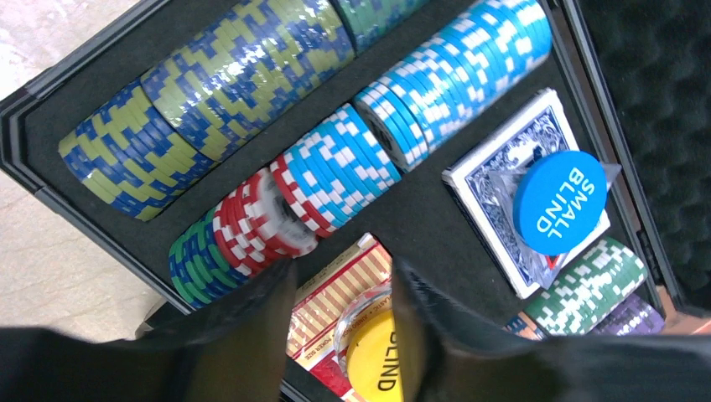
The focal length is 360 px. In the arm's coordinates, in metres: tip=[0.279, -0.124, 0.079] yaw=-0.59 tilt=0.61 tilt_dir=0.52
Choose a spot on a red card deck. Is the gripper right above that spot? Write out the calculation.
Red card deck: at (335, 289)
Going straight down, the gripper lands at: (333, 251)
Gap right in the picture ≈ -0.001 m
Gap up in the picture ≈ -0.015 m
Picture right, in the arm's axes = (cos(yaw), sin(yaw)) = (cos(-0.59), sin(-0.59)) = (0.831, -0.556)
Picture up, in the arm's axes = (-sin(yaw), cos(yaw)) = (0.556, 0.831)
Move = gap right · picture right + gap up · picture up = -0.001 · (0.831, -0.556) + (-0.015) · (0.556, 0.831) = (-0.009, -0.012) m
Target = tip + move = (0.279, -0.124) + (-0.009, -0.012) = (0.270, -0.136) m
Distance to move = √((-0.009)² + (-0.012)²) = 0.015 m
Lined up (within 0.02 m)? 0.015 < 0.02, so yes
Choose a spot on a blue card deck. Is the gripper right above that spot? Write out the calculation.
Blue card deck: at (495, 180)
Going straight down, the gripper lands at: (333, 251)
Gap right in the picture ≈ 0.072 m
Gap up in the picture ≈ 0.030 m
Picture right, in the arm's axes = (cos(yaw), sin(yaw)) = (cos(-0.59), sin(-0.59)) = (0.831, -0.556)
Picture up, in the arm's axes = (-sin(yaw), cos(yaw)) = (0.556, 0.831)
Move = gap right · picture right + gap up · picture up = 0.072 · (0.831, -0.556) + 0.030 · (0.556, 0.831) = (0.077, -0.015) m
Target = tip + move = (0.279, -0.124) + (0.077, -0.015) = (0.356, -0.139) m
Distance to move = √(0.077² + (-0.015)²) = 0.078 m
Lined up (within 0.02 m)? 0.078 ≥ 0.02, so no
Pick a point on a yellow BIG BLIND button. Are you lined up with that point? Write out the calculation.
Yellow BIG BLIND button: at (373, 356)
Going straight down, the gripper lands at: (333, 251)
Gap right in the picture ≈ 0.011 m
Gap up in the picture ≈ -0.042 m
Picture right, in the arm's axes = (cos(yaw), sin(yaw)) = (cos(-0.59), sin(-0.59)) = (0.831, -0.556)
Picture up, in the arm's axes = (-sin(yaw), cos(yaw)) = (0.556, 0.831)
Move = gap right · picture right + gap up · picture up = 0.011 · (0.831, -0.556) + (-0.042) · (0.556, 0.831) = (-0.014, -0.041) m
Target = tip + move = (0.279, -0.124) + (-0.014, -0.041) = (0.265, -0.165) m
Distance to move = √((-0.014)² + (-0.041)²) = 0.043 m
Lined up (within 0.02 m)? 0.043 ≥ 0.02, so no
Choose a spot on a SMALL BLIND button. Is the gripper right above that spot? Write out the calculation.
SMALL BLIND button: at (559, 202)
Going straight down, the gripper lands at: (333, 251)
Gap right in the picture ≈ 0.099 m
Gap up in the picture ≈ 0.022 m
Picture right, in the arm's axes = (cos(yaw), sin(yaw)) = (cos(-0.59), sin(-0.59)) = (0.831, -0.556)
Picture up, in the arm's axes = (-sin(yaw), cos(yaw)) = (0.556, 0.831)
Move = gap right · picture right + gap up · picture up = 0.099 · (0.831, -0.556) + 0.022 · (0.556, 0.831) = (0.095, -0.037) m
Target = tip + move = (0.279, -0.124) + (0.095, -0.037) = (0.374, -0.161) m
Distance to move = √(0.095² + (-0.037)²) = 0.102 m
Lined up (within 0.02 m)? 0.102 ≥ 0.02, so no
